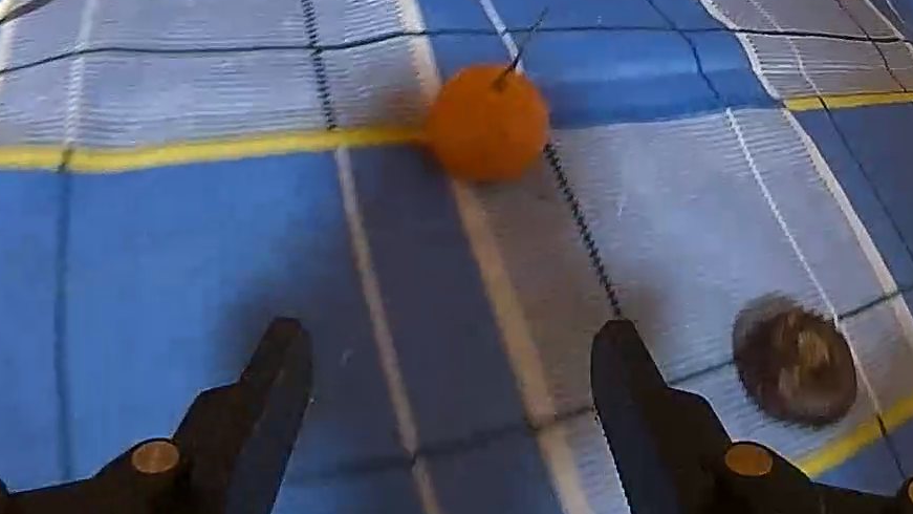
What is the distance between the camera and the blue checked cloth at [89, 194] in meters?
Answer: 0.18 meters
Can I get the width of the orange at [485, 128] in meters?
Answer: 0.04 meters
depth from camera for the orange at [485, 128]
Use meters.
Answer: 0.20 meters
